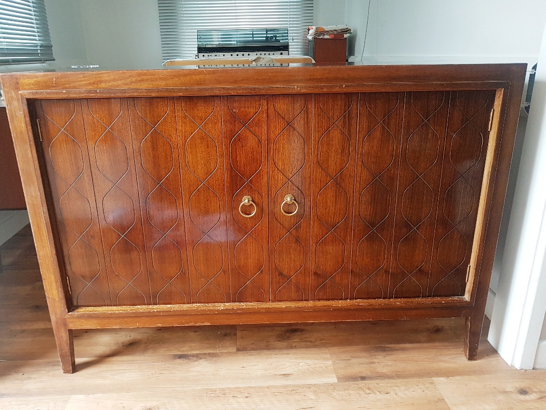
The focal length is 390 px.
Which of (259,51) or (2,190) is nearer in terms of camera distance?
(2,190)

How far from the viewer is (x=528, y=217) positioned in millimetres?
1046

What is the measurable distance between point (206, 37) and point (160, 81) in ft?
7.72

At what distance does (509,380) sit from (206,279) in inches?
35.1

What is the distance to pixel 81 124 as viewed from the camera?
94cm

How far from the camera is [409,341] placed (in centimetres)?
124

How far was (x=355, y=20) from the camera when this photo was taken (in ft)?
8.83

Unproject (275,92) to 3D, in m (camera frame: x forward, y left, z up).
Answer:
(0.92, -0.01, 0.27)

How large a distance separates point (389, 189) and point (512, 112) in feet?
1.13

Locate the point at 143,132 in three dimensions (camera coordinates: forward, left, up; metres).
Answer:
(0.95, 0.32, 0.18)

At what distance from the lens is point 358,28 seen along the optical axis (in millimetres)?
2584

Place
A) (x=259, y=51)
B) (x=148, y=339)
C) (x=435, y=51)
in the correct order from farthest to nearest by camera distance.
(x=259, y=51) → (x=435, y=51) → (x=148, y=339)

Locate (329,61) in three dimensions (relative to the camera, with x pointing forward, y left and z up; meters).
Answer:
(2.47, -0.36, 0.91)

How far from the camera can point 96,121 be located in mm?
937

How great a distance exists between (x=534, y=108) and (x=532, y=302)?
1.71ft

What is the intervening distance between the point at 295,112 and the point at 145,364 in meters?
0.85

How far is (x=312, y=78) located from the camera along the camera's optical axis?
0.91m

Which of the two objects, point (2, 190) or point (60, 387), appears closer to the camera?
point (60, 387)

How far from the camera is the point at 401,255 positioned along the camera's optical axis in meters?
1.07

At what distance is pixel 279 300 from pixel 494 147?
2.27ft

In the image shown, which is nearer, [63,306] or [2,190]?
[63,306]

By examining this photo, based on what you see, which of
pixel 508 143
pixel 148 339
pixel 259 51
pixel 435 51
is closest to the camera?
pixel 508 143

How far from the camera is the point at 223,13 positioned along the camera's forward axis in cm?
302
